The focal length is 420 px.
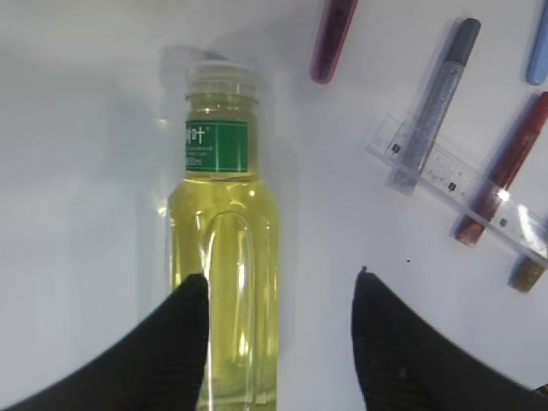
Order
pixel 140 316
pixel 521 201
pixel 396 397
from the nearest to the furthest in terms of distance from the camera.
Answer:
1. pixel 396 397
2. pixel 140 316
3. pixel 521 201

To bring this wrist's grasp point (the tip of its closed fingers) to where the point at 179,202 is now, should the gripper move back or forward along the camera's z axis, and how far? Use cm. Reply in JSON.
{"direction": "forward", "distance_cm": 10.5}

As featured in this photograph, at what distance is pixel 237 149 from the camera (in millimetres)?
221

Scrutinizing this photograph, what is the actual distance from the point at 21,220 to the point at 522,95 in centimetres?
35.0

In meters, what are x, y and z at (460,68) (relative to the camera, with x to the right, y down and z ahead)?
(0.127, -0.084, 0.290)

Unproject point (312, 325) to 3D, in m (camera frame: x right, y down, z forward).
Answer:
(0.027, 0.093, 0.293)

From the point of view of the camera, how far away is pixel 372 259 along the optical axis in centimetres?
29.9

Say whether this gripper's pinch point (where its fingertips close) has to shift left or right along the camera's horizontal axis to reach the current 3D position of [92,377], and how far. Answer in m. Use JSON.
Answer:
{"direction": "left", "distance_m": 0.032}

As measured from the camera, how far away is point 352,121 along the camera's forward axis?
0.944 feet

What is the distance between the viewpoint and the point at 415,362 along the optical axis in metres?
0.075

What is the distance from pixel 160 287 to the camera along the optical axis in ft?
0.876

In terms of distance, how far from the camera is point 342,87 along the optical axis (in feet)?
0.932

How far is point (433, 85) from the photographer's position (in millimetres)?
299

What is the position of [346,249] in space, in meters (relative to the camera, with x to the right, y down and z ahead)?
(0.051, 0.040, 0.294)

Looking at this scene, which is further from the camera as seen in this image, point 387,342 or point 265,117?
point 265,117

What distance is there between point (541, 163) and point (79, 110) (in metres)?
0.329

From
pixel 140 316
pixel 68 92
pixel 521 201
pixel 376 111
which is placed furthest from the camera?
pixel 521 201

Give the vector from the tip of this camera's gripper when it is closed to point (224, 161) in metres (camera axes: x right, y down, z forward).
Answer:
(-0.028, -0.048, 0.099)

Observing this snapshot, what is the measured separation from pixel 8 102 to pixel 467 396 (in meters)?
0.263

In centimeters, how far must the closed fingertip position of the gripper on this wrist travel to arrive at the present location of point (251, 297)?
13.5

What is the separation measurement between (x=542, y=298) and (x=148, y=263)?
0.302 metres

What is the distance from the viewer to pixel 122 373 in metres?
0.071

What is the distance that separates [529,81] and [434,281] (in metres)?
0.164

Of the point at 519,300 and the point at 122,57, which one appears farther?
the point at 519,300

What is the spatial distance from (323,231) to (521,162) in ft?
0.508

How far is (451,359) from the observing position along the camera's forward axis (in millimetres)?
77

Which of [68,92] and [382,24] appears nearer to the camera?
[68,92]
